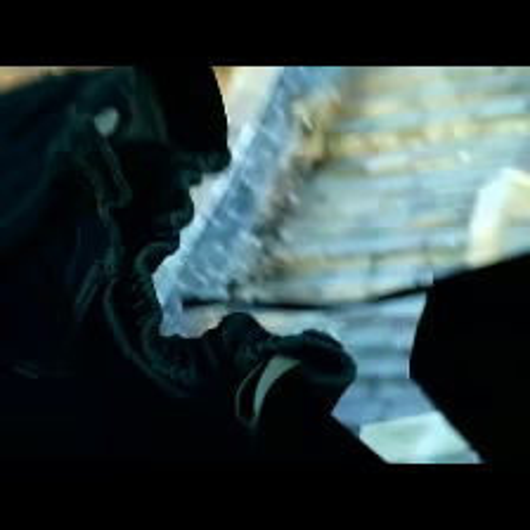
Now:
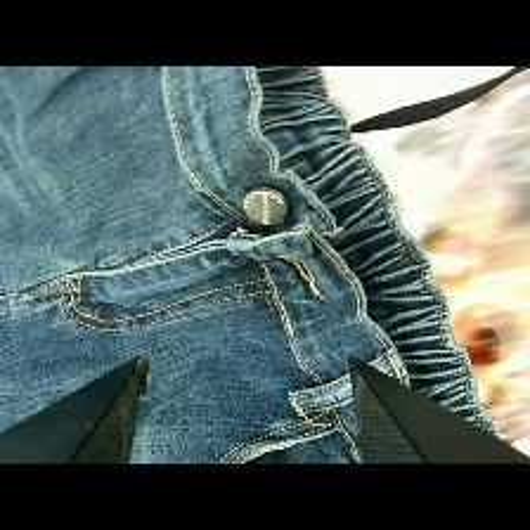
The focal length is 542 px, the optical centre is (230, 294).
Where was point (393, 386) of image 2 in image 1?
on the gripper
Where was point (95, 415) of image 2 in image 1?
on the gripper
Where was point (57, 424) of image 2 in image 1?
on the gripper
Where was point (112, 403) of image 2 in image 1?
on the gripper
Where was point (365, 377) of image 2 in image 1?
on the gripper
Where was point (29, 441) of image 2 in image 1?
on the gripper
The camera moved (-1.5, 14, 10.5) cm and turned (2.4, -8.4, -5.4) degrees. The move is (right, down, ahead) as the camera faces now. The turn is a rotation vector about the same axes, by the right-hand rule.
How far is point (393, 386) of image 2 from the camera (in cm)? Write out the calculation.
In image 1: it moves with the camera, so can't triangulate
Depth ≈ 14.0 cm
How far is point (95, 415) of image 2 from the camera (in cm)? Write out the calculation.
In image 1: it moves with the camera, so can't triangulate
Depth ≈ 12.2 cm
